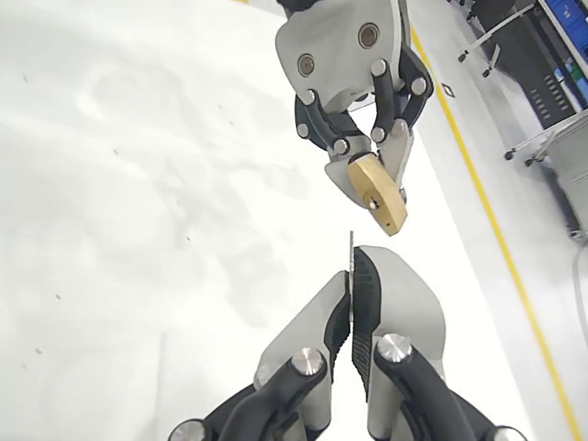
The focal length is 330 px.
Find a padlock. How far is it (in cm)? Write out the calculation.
Position in the image: (380, 184)
Opposite edges: (353, 160), (401, 227)
Span in pixels = √((401 - 353)² + (227 - 160)²) = 82 px
Physical span ≈ 4.8 cm
Depth = focal length × physical span / span in pixels = 330 × 4.8 / 82 = 19.3 cm
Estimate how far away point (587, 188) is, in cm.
276.5
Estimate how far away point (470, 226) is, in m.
1.983
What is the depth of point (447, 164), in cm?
212.5
